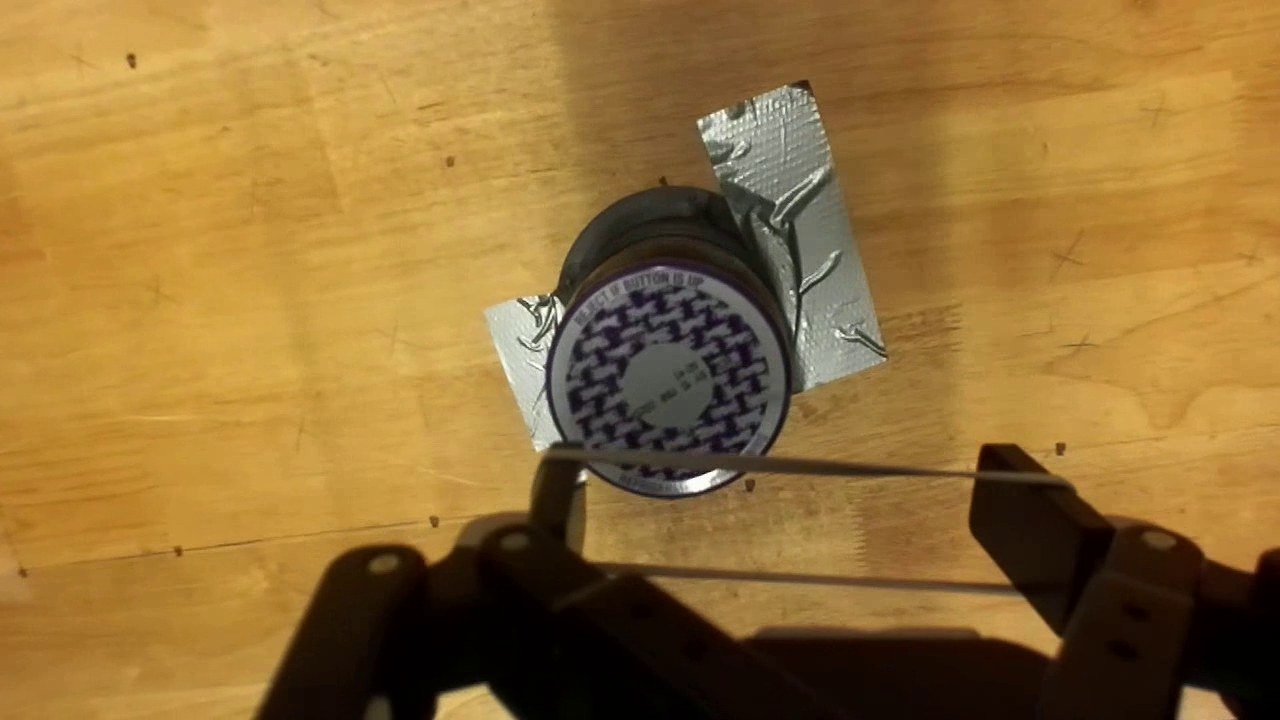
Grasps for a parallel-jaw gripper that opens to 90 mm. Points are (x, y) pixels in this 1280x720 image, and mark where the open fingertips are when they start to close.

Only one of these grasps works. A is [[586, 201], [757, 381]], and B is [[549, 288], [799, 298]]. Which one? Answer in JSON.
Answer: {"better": "B", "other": "finger_hits_object"}

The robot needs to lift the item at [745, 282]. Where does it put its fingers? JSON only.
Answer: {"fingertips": [[523, 354], [815, 375]]}

